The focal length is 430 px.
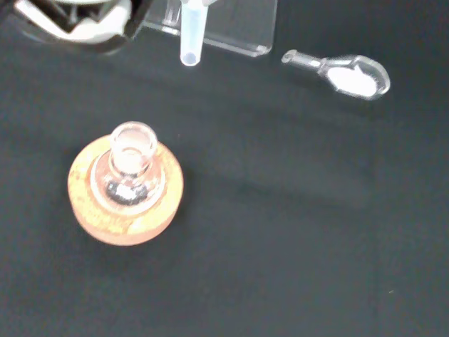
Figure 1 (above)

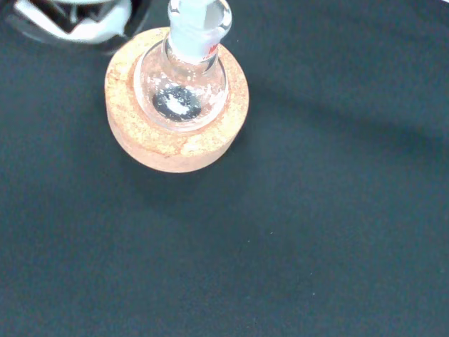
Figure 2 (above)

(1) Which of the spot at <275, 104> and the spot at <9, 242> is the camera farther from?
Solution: spot at <275, 104>
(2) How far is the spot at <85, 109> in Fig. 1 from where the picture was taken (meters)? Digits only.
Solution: 0.354
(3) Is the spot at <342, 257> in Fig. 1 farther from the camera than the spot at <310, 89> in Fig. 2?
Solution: Yes.
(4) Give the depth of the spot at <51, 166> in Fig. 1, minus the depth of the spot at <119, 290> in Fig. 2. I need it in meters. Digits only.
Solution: 0.101
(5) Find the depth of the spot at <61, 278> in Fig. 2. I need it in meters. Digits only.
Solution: 0.223
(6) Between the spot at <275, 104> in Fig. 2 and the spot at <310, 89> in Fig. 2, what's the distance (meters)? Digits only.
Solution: 0.028
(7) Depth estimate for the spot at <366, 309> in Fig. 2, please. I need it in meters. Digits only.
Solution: 0.255
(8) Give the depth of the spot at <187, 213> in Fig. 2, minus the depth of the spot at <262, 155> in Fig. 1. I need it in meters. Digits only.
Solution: -0.130
